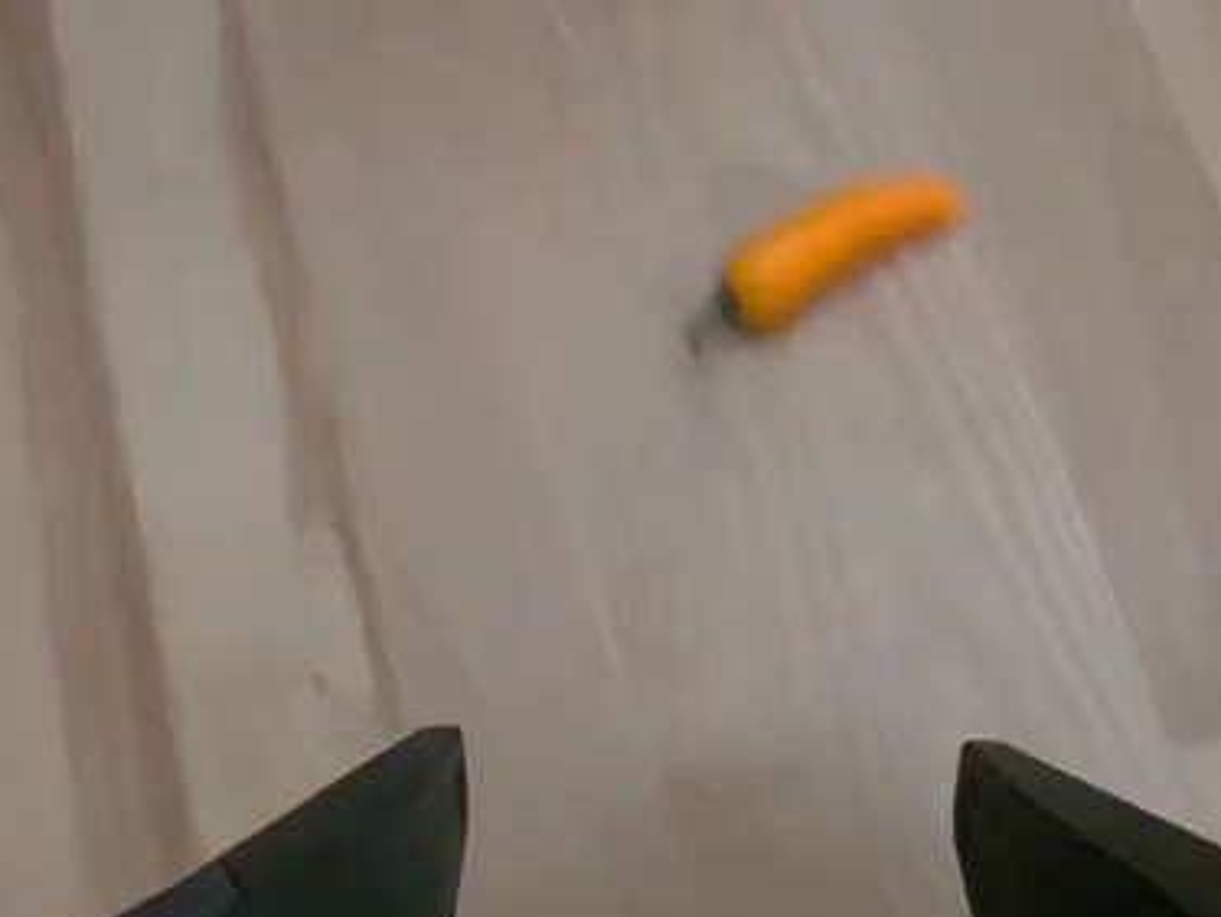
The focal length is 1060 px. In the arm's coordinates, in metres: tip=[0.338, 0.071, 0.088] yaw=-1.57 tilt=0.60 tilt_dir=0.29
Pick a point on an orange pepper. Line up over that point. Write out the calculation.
Orange pepper: pixel (830, 249)
Spot straight below the gripper: (772, 796)
Error right in the image ≈ 0.015 m
Error up in the image ≈ 0.104 m
Image right, in the arm's axes = (cos(yaw), sin(yaw)) = (cos(-1.57), sin(-1.57)) = (0.001, -1.000)
Image up, in the arm's axes = (-sin(yaw), cos(yaw)) = (1.000, 0.001)
Move = error right × image right + error up × image up = 0.015 × (0.001, -1.000) + 0.104 × (1.000, 0.001) = (0.104, -0.015) m
New position = tip + move = (0.338, 0.071) + (0.104, -0.015) = (0.442, 0.056) m
Length of the move = √(0.104² + (-0.015)²) = 0.105 m
Lined up before moving (within 0.02 m)? 0.105 ≥ 0.02, so no
